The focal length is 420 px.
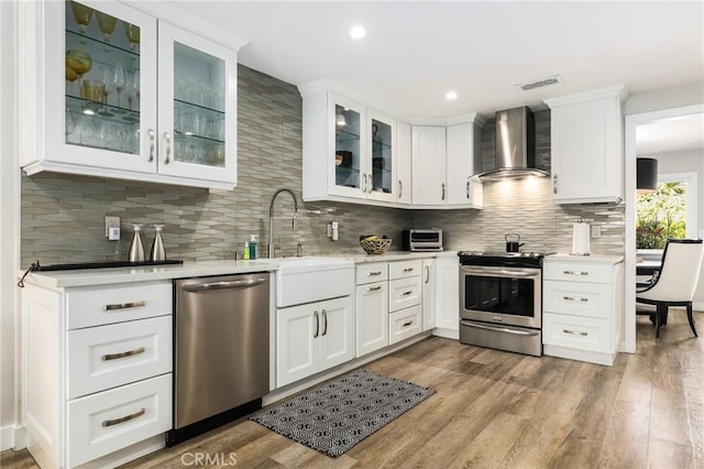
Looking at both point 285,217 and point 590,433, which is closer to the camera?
point 590,433

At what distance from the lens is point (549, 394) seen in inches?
109

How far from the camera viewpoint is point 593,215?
399cm

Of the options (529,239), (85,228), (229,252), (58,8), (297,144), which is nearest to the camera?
(58,8)

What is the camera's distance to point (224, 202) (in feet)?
9.79

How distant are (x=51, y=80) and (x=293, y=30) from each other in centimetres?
135

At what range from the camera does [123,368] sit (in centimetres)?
188

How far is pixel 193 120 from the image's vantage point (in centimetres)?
251

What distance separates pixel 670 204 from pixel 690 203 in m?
0.37

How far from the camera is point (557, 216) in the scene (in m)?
4.18

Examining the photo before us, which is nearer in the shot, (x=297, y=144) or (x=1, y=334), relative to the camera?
(x=1, y=334)

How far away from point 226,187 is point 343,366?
1587mm

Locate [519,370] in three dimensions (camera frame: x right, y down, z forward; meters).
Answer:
(1.32, 1.07, 3.28)

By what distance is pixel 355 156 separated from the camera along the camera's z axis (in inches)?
148

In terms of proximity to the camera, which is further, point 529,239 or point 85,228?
point 529,239

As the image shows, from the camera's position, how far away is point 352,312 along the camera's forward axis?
3.17 meters

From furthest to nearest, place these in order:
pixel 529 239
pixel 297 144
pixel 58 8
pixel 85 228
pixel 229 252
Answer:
pixel 529 239 > pixel 297 144 > pixel 229 252 > pixel 85 228 > pixel 58 8

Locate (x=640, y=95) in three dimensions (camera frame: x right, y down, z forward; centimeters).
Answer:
(260, -125, 376)

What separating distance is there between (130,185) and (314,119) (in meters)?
1.60

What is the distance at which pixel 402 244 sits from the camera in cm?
494

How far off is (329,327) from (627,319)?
9.24ft

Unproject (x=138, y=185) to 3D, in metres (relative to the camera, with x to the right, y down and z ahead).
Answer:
(-1.28, -0.29, 2.50)

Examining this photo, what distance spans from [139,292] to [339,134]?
218 cm
